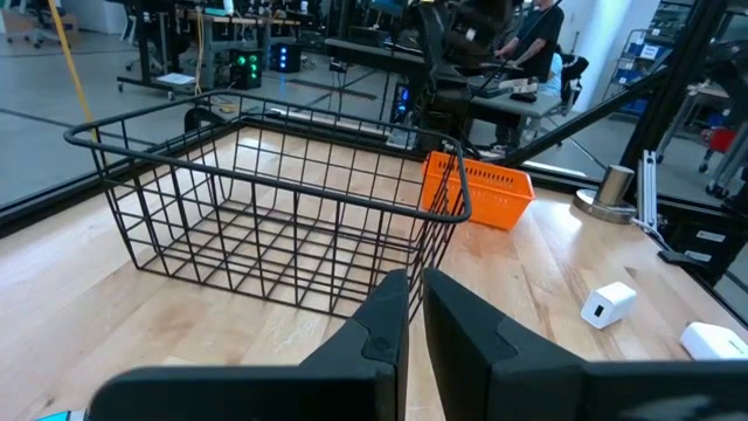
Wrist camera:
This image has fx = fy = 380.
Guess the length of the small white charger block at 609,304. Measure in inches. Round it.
approx. 2 inches
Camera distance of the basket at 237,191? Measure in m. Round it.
approx. 0.48 meters
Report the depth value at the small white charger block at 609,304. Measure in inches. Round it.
approx. 14 inches
